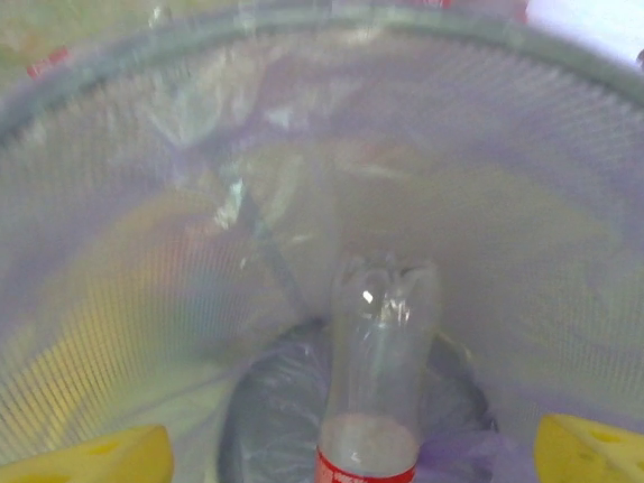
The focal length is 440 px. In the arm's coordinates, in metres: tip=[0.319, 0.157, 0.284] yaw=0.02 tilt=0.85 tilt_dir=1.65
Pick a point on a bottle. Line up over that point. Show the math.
Bottle: at (387, 308)
Spot straight below the gripper: (372, 454)
Error right in the picture ≈ 0.011 m
Error up in the picture ≈ 0.072 m
Picture right, in the arm's axes = (cos(yaw), sin(yaw)) = (cos(0.02), sin(0.02)) = (1.000, 0.020)
Picture up, in the arm's axes = (-sin(yaw), cos(yaw)) = (-0.020, 1.000)
Move = error right * picture right + error up * picture up = 0.011 * (1.000, 0.020) + 0.072 * (-0.020, 1.000) = (0.010, 0.072) m
Goal = tip + move = (0.319, 0.157) + (0.010, 0.072) = (0.329, 0.229) m
Length of the move = sqrt(0.010^2 + 0.072^2) = 0.073 m
Lined up to begin with (within 0.02 m)? 0.073 >= 0.02, so no
